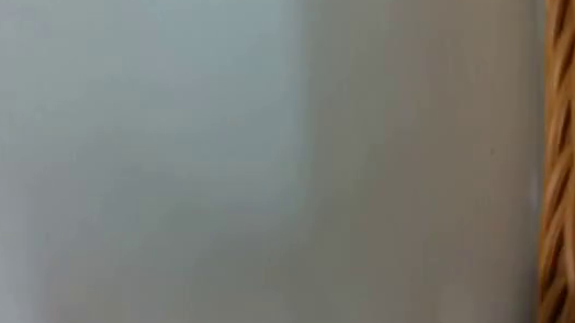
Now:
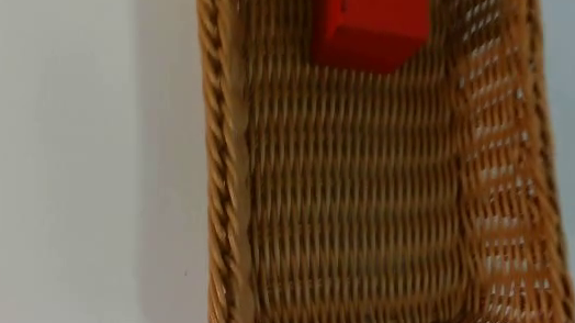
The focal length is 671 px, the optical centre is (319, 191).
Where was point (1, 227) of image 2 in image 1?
out of view
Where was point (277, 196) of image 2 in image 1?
out of view
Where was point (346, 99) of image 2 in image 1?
out of view
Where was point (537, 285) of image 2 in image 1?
out of view
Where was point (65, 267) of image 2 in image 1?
out of view
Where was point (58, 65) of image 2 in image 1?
[3, 157]
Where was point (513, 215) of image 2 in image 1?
out of view
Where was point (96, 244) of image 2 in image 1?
out of view
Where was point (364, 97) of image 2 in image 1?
out of view
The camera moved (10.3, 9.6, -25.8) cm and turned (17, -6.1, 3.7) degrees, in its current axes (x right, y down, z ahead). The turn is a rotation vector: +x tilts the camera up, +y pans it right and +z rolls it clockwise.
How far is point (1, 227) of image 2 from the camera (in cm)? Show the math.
Match in image 1: out of view, so can't triangulate
Depth by eye ≈ 34.0 cm
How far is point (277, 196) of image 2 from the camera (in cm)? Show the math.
Match in image 1: out of view, so can't triangulate
Depth by eye ≈ 37.0 cm
